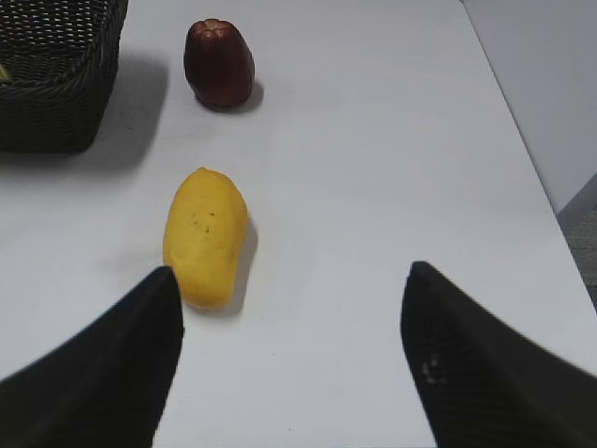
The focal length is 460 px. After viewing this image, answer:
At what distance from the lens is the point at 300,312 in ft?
1.20

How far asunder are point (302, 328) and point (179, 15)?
1.569 feet

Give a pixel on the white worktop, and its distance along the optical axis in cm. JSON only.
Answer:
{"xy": [373, 168], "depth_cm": 45.4}

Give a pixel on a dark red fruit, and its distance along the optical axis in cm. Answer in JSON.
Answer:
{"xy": [218, 63], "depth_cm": 46.2}

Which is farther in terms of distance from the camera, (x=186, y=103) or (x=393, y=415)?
(x=186, y=103)

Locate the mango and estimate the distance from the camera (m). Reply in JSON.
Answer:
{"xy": [206, 236], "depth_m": 0.345}

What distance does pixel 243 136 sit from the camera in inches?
19.05

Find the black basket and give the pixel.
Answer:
(53, 69)

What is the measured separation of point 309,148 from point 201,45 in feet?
0.48

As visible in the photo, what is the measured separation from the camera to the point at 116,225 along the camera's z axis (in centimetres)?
41.4

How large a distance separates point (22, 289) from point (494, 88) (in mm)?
524

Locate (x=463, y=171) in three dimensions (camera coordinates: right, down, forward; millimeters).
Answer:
(162, -51, 451)

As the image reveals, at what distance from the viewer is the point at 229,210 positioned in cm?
36.2

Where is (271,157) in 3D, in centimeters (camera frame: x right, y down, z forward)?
(-2.8, -6.8, 46.7)

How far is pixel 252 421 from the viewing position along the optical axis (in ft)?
1.06

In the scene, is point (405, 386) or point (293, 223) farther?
point (293, 223)

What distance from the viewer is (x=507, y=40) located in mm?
536

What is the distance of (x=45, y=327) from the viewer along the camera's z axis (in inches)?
14.25

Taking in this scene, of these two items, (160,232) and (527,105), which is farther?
(527,105)

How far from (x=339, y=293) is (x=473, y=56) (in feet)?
1.25

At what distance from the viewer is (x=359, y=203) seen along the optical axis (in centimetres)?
42.8
